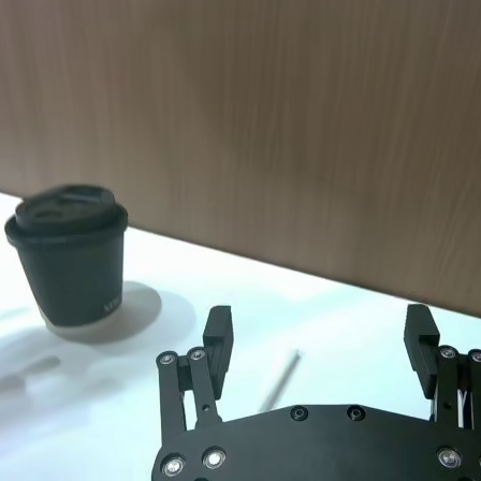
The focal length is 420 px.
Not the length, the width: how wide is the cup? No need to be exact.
8 cm

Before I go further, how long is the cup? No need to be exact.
11 cm

